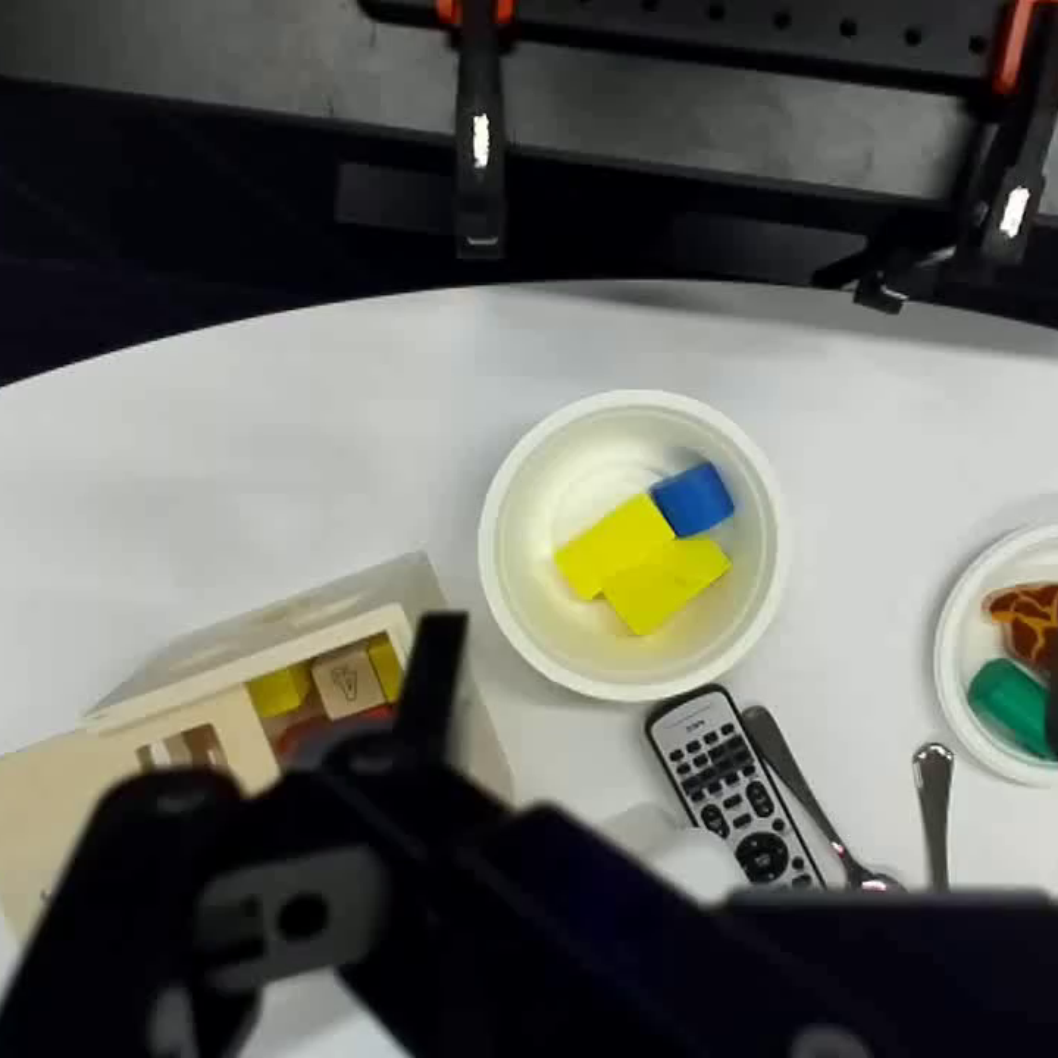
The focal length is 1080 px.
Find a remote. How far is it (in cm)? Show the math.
Position in the image: (731, 786)
Edge pixels: (692, 821), (774, 776)
Size in the image = sqrt((774 - 692)**2 + (821 - 776)**2) = 94 px
Actual size ~ 5.1 cm
Depth = focal length * actual size / size in the image = 1080 * 5.1 / 94 = 58.6 cm
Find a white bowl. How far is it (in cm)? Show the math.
Position in the image: (560, 494)
Edge pixels: (591, 397), (669, 694)
Size in the image = sqrt((669 - 591)**2 + (694 - 397)**2) = 307 px
Actual size ~ 15.4 cm
Depth = focal length * actual size / size in the image = 1080 * 15.4 / 307 = 54.2 cm
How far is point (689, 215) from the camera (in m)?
1.26
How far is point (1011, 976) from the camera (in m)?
0.09
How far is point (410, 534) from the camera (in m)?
0.58
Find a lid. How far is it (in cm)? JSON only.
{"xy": [46, 794], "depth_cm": 44.8}
